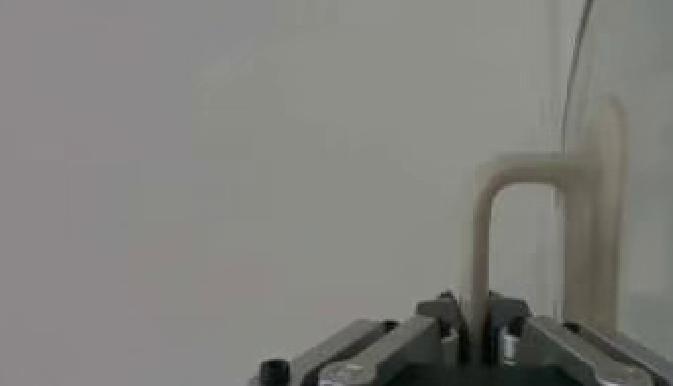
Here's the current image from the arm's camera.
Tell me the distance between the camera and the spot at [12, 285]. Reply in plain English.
662 mm, roughly.
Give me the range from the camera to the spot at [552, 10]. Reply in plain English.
568 mm, roughly.
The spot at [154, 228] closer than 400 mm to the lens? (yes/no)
No
